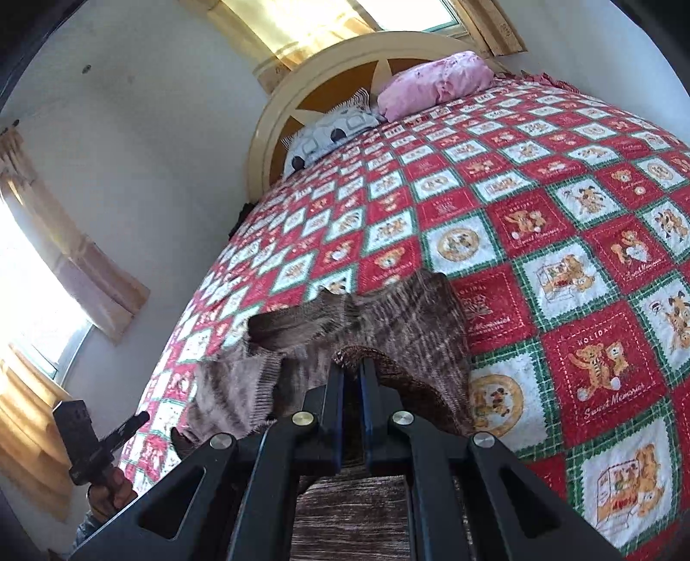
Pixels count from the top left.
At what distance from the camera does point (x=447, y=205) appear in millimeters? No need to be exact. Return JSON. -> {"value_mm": 338}
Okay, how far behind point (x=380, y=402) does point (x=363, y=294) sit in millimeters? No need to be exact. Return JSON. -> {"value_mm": 209}
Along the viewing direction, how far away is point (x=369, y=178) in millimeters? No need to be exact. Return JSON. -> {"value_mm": 588}
